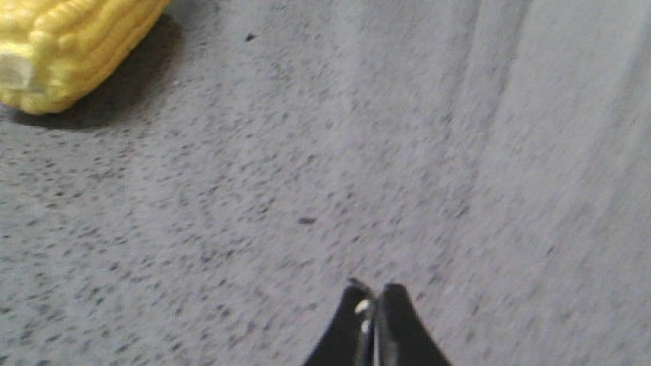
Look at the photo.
Robot, how far forward along the gripper's axis is the corn from your fingertips? (Unit: millimetres) Return JSON.
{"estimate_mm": 128}
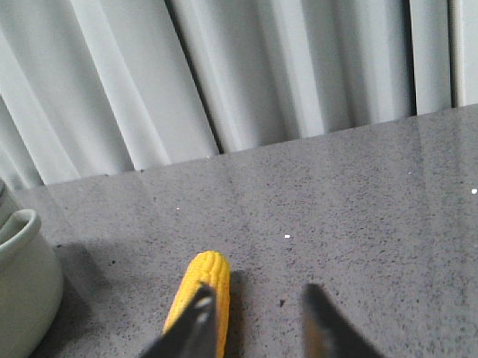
Robot, how far forward along the gripper's axis is the corn from your fingertips? (Unit: millimetres) Return JSON.
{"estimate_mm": 238}
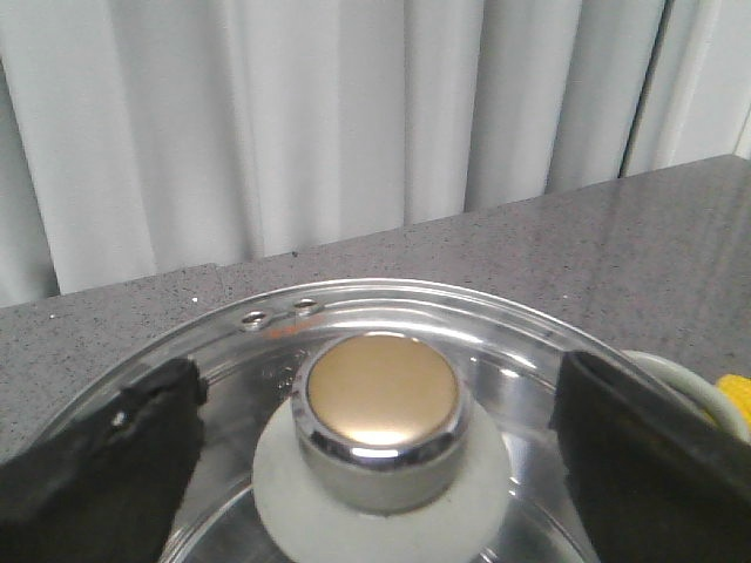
Robot, how far forward along the gripper's axis is the lid @ 249,346 from your fingertips? (Unit: millimetres) Return JSON.
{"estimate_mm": 129}
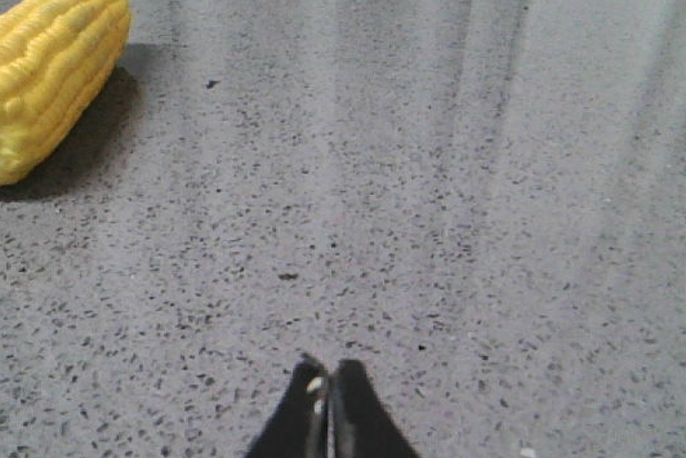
Robot, how far forward along the gripper's axis is the corn from your fingertips? (Unit: millimetres) Return JSON.
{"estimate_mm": 123}
